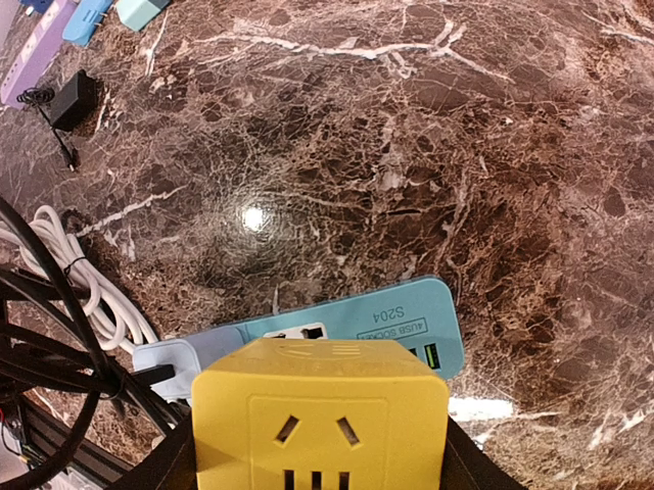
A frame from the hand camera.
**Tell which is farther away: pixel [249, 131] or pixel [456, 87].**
Pixel [249, 131] is farther.

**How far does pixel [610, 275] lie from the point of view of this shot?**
Around 5.8 in.

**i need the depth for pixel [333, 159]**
I'd say 7.8 in.

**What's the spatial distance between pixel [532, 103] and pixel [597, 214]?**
I get 2.9 in.

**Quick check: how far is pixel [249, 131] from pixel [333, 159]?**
About 2.4 in.

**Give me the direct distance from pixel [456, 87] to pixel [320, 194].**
It's about 4.1 in.

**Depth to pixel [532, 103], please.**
Approximately 6.5 in.

